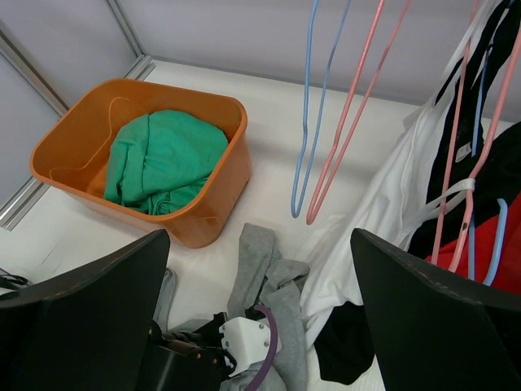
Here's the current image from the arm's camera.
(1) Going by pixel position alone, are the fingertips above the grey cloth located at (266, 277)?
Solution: yes
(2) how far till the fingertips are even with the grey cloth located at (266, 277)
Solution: roughly 158 mm
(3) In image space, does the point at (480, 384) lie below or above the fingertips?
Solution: below
